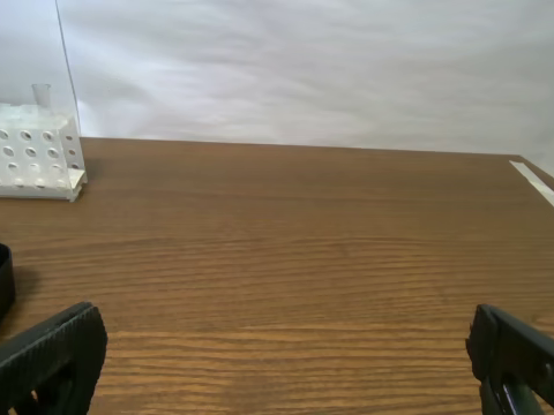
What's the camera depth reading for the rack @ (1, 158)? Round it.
approx. 41 cm

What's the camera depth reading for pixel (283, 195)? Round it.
approx. 50 cm

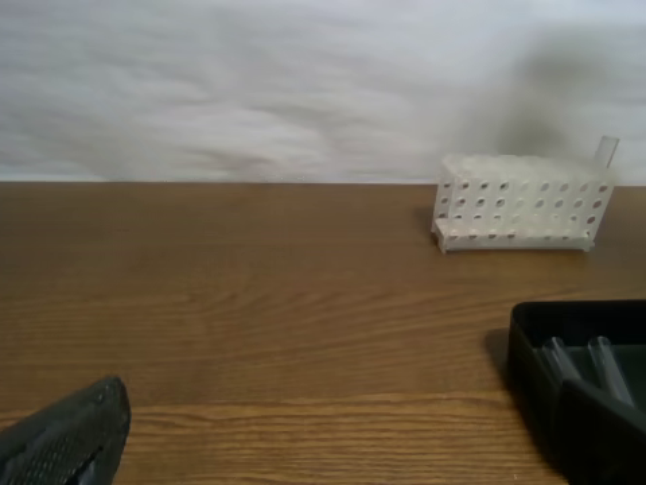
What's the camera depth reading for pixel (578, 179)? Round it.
approx. 45 cm

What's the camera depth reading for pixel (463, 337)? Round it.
approx. 36 cm

